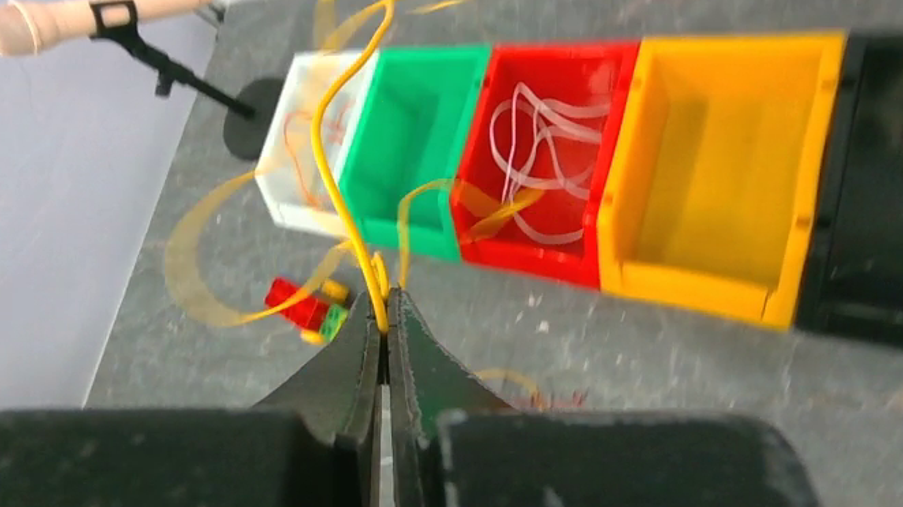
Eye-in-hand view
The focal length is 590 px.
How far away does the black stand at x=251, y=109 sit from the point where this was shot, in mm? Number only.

749

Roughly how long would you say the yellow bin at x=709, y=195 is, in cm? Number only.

18.4

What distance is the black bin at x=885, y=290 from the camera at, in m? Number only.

0.370

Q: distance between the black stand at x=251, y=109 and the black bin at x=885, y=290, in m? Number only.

0.650

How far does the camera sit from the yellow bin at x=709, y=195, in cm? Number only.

44.3

